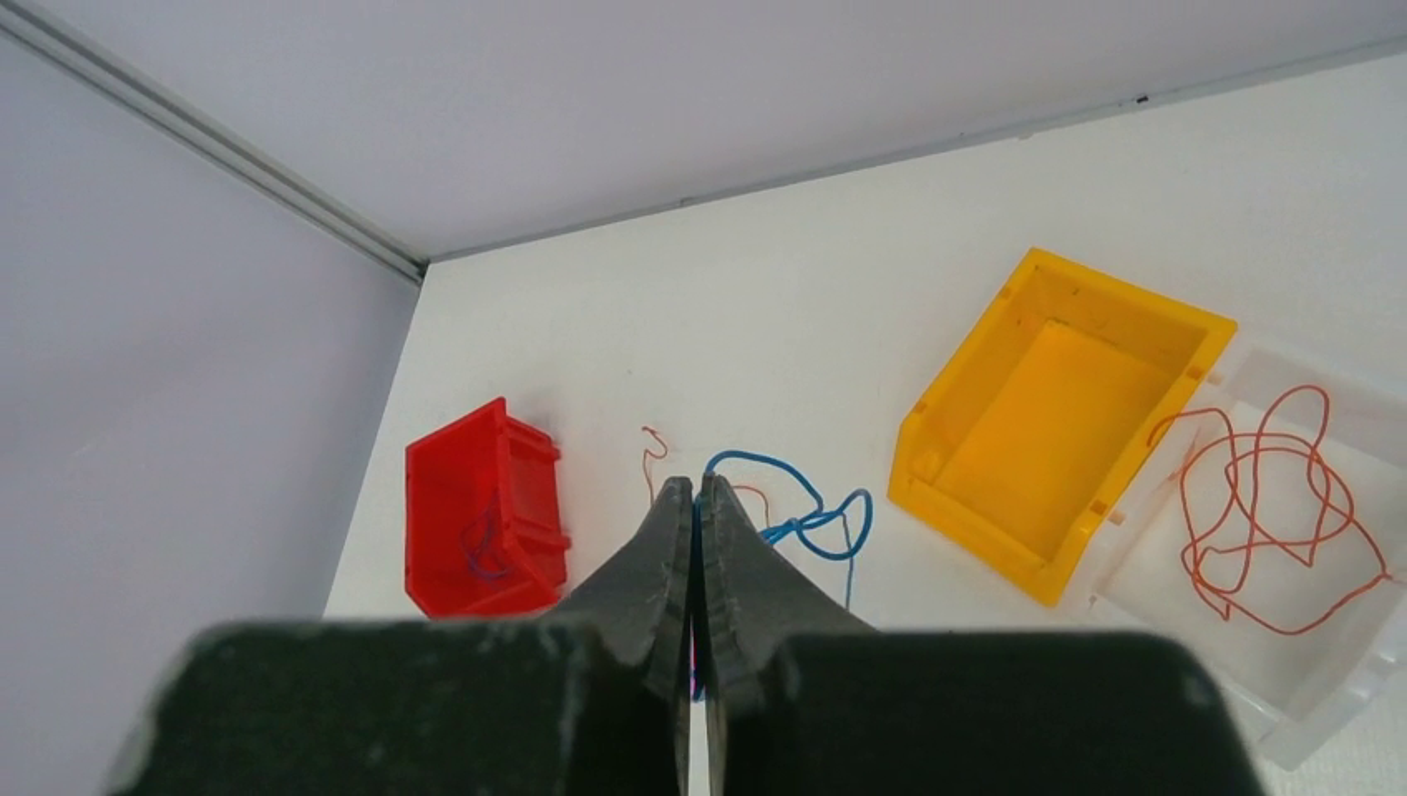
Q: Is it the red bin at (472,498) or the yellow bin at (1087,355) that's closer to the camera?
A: yellow bin
